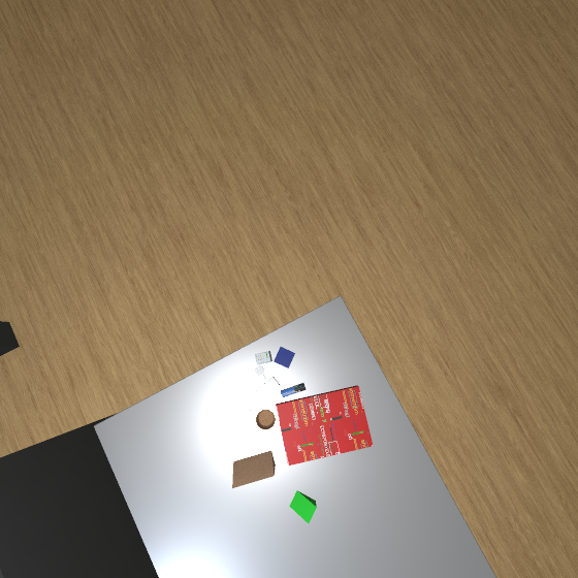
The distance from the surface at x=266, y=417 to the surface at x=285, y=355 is 18.6 centimeters.
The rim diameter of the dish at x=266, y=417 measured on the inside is 5.1 centimeters.
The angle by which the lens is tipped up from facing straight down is 9 degrees.
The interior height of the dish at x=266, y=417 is 1.8 centimeters.
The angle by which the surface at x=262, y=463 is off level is 66 degrees.
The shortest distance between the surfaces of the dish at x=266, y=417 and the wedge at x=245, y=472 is 6.3 centimeters.
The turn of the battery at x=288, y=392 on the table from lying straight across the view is 18 degrees.
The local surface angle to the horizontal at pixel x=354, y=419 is 0 degrees.
